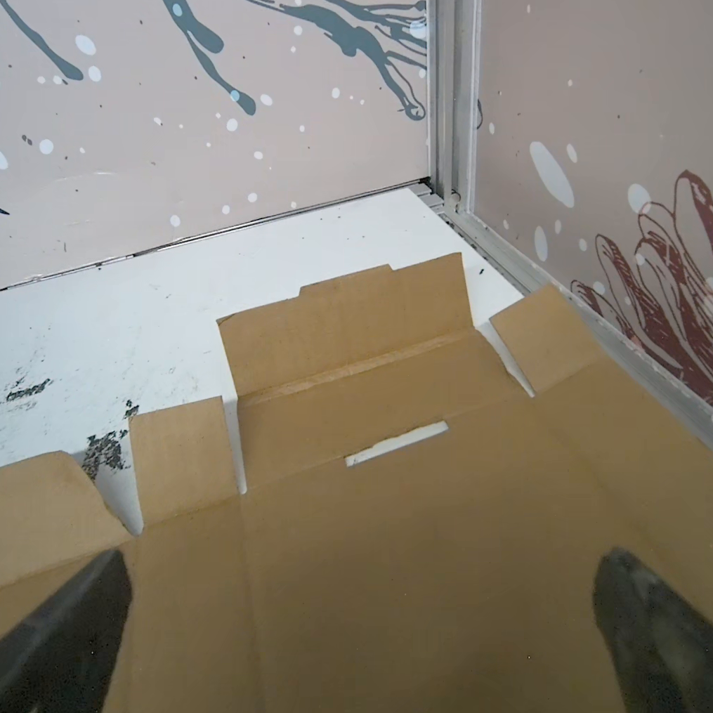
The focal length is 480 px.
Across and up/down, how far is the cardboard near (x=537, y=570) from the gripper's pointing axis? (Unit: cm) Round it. right 7, down 9
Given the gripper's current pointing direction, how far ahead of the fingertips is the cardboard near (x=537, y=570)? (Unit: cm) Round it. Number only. 7
